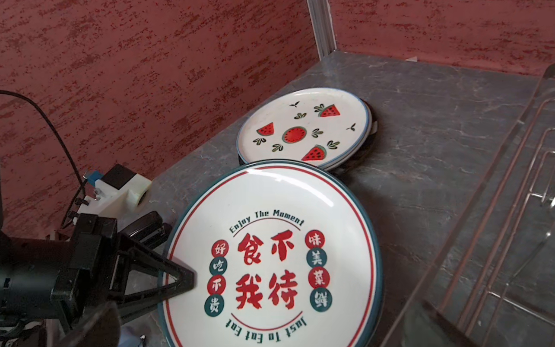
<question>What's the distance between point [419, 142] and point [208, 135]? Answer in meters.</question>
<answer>approx 0.437 meters</answer>
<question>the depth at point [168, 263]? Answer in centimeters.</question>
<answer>27.3 centimeters from the camera.</answer>
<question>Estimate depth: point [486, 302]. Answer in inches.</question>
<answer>Around 10.5 inches.</answer>
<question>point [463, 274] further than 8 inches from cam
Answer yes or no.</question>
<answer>yes</answer>
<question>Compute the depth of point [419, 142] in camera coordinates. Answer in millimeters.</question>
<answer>Close to 418 millimeters.</answer>
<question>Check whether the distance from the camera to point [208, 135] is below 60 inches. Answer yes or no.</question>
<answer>yes</answer>
